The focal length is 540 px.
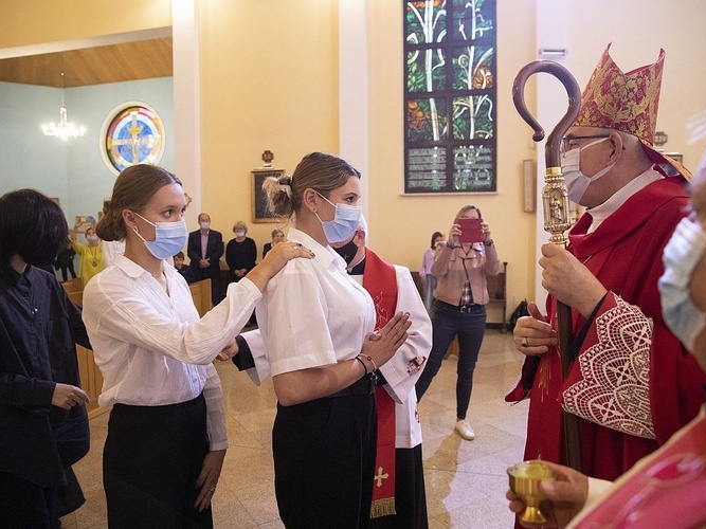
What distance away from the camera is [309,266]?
1.55 metres

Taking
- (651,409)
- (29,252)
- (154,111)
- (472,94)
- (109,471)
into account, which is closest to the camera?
(651,409)

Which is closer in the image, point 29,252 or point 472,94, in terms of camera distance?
point 29,252

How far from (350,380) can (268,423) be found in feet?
9.78

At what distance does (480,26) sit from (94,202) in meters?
10.5

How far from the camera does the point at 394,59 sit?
8886mm

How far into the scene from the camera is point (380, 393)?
2.26m

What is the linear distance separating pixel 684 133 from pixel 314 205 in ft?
27.3

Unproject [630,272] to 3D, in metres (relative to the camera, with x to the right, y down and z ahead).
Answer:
(0.69, 0.02, 1.35)

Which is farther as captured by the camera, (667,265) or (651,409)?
(651,409)

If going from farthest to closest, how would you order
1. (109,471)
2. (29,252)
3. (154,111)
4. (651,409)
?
1. (154,111)
2. (29,252)
3. (109,471)
4. (651,409)

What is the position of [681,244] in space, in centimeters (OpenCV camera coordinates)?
(38, -2, 63)

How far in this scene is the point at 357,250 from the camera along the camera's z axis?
2.59 meters

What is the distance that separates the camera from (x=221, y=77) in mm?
9428

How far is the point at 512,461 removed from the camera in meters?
3.56

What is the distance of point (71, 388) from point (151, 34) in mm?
9368

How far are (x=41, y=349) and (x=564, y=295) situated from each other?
190 cm

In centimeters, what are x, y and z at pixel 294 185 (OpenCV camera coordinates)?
(-19, -26, 180)

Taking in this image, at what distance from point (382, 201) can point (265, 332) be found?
7.51 m

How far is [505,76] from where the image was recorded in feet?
27.8

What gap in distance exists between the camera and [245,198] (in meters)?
9.52

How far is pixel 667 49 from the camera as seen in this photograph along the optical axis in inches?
325

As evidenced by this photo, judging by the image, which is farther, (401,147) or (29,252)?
(401,147)
